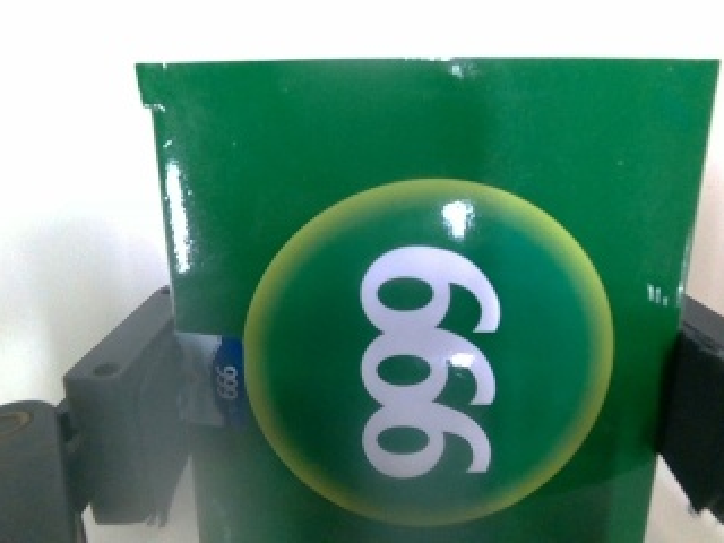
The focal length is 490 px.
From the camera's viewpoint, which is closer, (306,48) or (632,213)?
(632,213)

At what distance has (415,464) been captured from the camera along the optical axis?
7.6 cm

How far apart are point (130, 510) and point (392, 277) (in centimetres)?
5.0

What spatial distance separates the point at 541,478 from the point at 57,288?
0.17 m

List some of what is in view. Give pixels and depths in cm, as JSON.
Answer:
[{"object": "green box", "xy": [431, 281], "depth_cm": 7.0}, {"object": "small blue label", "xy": [222, 381], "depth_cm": 7.6}]

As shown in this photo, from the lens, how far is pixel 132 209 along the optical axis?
16.7 centimetres

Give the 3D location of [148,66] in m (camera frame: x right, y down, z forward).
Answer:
(-0.029, -0.028, 0.066)

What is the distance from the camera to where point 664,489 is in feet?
0.58

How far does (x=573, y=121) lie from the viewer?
6.5 centimetres

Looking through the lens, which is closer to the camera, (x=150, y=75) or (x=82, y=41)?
(x=150, y=75)

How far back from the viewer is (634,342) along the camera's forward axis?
73mm

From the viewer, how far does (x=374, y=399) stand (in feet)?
0.24

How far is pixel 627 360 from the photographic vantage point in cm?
7.4

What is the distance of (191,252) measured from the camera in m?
0.07

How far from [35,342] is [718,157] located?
244 mm

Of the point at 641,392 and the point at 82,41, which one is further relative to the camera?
the point at 82,41

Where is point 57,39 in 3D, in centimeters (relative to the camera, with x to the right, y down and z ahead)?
(-9.5, -7.3, 15.4)

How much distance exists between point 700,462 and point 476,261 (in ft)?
0.15
